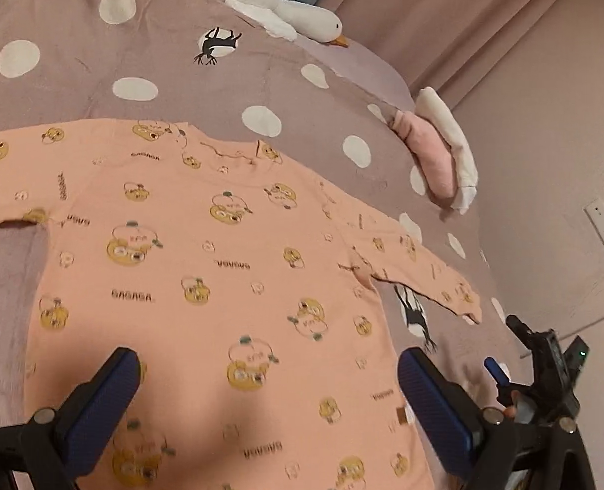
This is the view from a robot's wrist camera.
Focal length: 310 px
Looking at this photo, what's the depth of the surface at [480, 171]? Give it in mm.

1210

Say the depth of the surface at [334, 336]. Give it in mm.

297

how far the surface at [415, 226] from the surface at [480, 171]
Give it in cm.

94.1

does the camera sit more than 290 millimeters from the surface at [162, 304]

No.

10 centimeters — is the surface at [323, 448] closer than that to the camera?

No.

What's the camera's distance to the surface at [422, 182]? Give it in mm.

666

